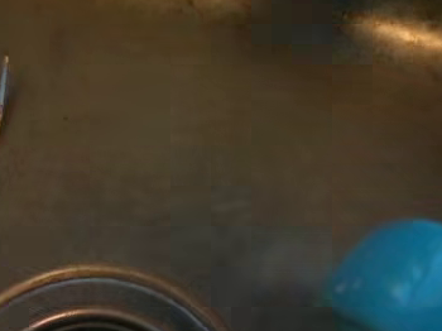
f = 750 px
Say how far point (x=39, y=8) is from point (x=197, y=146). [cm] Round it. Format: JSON {"result_cm": 9}
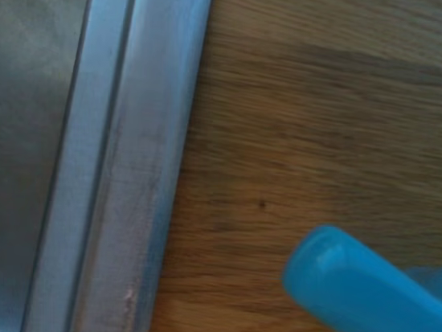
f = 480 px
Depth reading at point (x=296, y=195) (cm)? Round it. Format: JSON {"result_cm": 18}
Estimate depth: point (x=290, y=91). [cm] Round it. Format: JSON {"result_cm": 18}
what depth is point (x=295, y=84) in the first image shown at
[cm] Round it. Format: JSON {"result_cm": 31}
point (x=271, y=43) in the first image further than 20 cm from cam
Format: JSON {"result": true}
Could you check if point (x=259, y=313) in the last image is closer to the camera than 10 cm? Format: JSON {"result": false}
